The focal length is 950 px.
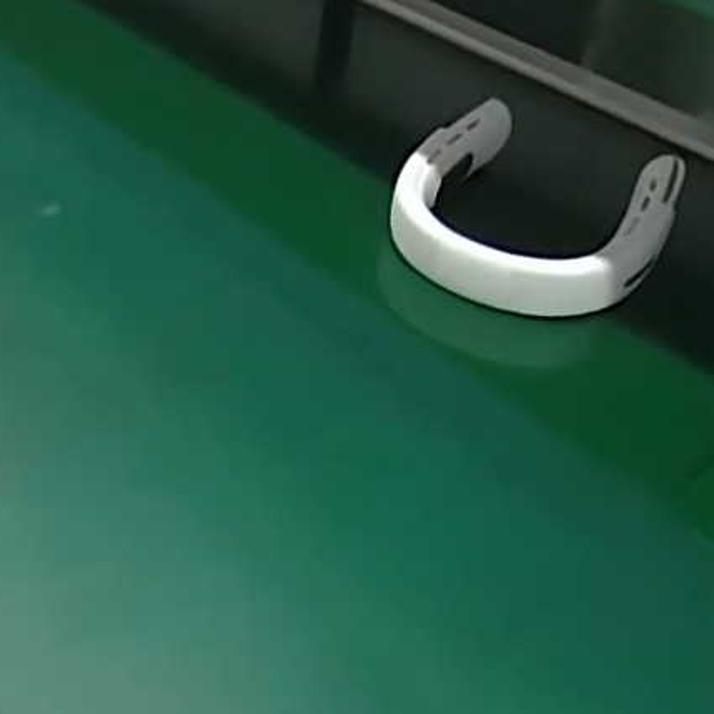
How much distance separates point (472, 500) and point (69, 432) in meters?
0.231

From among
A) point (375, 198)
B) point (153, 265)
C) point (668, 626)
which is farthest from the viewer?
point (375, 198)

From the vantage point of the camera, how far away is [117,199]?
679mm

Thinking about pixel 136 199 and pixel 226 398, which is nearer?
pixel 226 398

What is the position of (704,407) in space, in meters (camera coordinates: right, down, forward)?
(0.211, 0.032, 0.610)

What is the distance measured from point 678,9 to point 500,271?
888mm

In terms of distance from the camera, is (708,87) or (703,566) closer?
(703,566)

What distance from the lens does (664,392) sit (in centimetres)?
61.4

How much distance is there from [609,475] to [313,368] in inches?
7.19

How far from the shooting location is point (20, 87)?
2.640 ft

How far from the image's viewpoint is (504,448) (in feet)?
1.849

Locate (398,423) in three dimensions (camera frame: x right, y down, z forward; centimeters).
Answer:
(2.3, 4.0, 56.5)

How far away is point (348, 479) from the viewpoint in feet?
1.759

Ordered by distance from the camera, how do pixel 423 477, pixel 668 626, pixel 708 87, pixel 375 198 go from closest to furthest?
pixel 668 626 → pixel 423 477 → pixel 375 198 → pixel 708 87

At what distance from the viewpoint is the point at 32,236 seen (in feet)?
2.125

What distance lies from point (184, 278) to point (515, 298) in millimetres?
222

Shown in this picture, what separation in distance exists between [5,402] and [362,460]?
0.688 feet

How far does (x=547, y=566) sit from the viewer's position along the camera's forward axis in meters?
0.505

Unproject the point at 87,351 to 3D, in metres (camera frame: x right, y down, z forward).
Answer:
(-0.165, -0.003, 0.568)

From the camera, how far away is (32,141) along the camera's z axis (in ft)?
2.399

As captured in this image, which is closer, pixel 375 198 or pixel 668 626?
pixel 668 626

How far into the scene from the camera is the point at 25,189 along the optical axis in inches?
26.86

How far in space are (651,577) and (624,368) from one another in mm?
168
